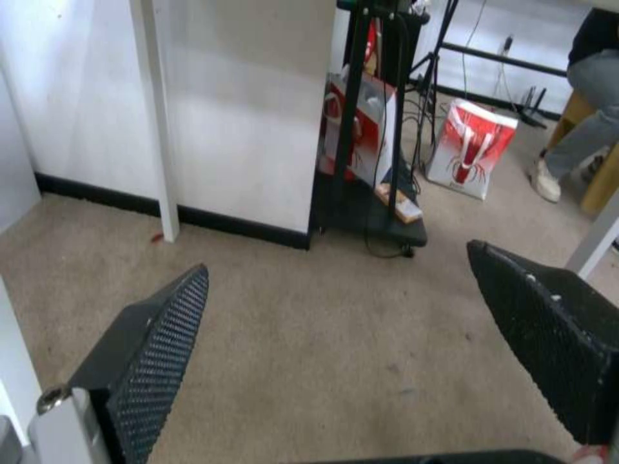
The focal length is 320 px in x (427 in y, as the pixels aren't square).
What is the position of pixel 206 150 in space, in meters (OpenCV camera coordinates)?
(-0.313, -0.197, 0.923)

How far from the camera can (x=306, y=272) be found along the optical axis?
3.224 feet

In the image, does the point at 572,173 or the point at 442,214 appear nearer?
the point at 442,214

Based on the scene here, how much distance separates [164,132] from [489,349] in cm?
102.5

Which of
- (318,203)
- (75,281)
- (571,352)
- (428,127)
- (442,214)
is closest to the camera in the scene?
(571,352)

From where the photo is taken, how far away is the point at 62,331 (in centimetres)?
72.1

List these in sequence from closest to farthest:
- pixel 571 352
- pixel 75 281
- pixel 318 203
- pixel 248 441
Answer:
1. pixel 571 352
2. pixel 248 441
3. pixel 75 281
4. pixel 318 203

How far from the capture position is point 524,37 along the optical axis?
252.9 centimetres

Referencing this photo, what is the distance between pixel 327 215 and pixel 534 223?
1.080m

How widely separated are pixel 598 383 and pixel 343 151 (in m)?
0.981

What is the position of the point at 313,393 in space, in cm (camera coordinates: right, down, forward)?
(0.4, 26.7, 72.5)

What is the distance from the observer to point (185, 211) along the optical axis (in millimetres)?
1011

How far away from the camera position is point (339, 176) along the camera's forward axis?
1056 millimetres

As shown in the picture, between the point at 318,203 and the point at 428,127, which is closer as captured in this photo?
the point at 318,203

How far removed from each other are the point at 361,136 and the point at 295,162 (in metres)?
0.285

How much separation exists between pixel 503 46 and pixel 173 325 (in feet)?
10.485

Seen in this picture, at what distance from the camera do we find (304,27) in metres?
0.764

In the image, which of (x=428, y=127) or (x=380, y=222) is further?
(x=428, y=127)

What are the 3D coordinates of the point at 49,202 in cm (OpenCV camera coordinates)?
(-83.9, -9.1, 98.5)

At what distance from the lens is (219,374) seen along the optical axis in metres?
0.717

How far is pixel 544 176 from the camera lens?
66.81 inches

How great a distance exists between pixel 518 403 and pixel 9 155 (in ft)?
4.853

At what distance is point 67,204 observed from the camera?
99.0cm
